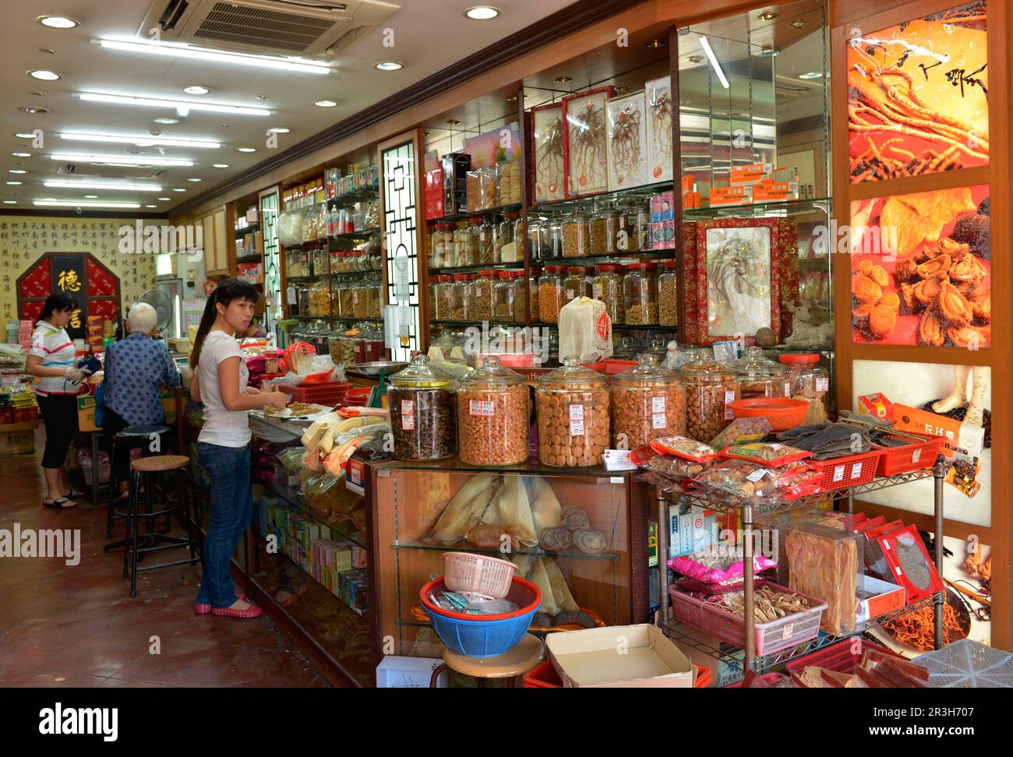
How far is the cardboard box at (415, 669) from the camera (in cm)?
248.6
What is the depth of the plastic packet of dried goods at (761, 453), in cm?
221.3
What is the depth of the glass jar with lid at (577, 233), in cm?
472.7
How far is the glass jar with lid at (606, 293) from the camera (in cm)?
454.7
